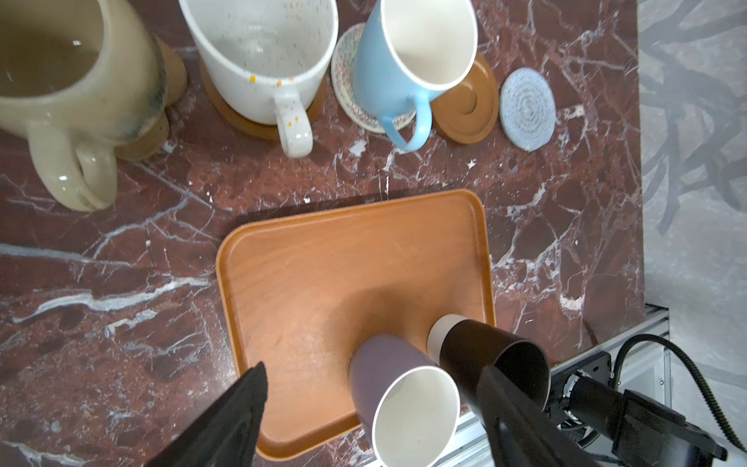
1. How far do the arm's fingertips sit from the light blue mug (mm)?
201mm
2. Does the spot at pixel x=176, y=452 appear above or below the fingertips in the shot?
below
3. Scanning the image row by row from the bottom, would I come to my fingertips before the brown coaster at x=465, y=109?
yes
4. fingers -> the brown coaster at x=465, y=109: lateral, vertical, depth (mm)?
122mm to the right, 69mm up, 298mm forward
